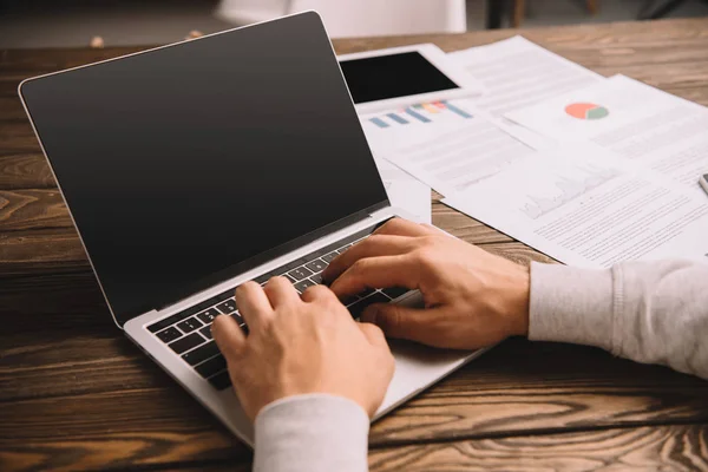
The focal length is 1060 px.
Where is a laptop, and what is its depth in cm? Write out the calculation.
Location: (217, 189)
Edges: (107, 61), (401, 401)
Size in the image = sqrt((401 - 107)^2 + (401 - 61)^2) = 449 px
Actual size ≈ 35.7 cm
Depth = focal length * actual size / size in the image = 1060 * 35.7 / 449 = 84.3 cm
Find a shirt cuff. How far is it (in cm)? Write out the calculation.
Location: (571, 305)
Edges: (531, 286), (613, 326)
Size in the image = sqrt((613 - 531)^2 + (326 - 286)^2) = 91 px
Actual size ≈ 6.7 cm
Depth = focal length * actual size / size in the image = 1060 * 6.7 / 91 = 78.0 cm
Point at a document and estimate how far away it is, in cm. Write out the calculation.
Location: (458, 155)
Edges: (386, 158), (532, 149)
Size in the image = sqrt((532 - 386)^2 + (158 - 149)^2) = 146 px
Actual size ≈ 14.7 cm
Depth = focal length * actual size / size in the image = 1060 * 14.7 / 146 = 106.7 cm
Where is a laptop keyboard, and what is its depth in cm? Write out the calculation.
Location: (204, 313)
Edges: (169, 346), (377, 225)
Size in the image = sqrt((377 - 169)^2 + (346 - 225)^2) = 241 px
Actual size ≈ 17.9 cm
Depth = focal length * actual size / size in the image = 1060 * 17.9 / 241 = 78.7 cm
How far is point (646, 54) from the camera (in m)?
1.288
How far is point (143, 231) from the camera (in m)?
0.814
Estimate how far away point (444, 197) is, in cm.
99.3
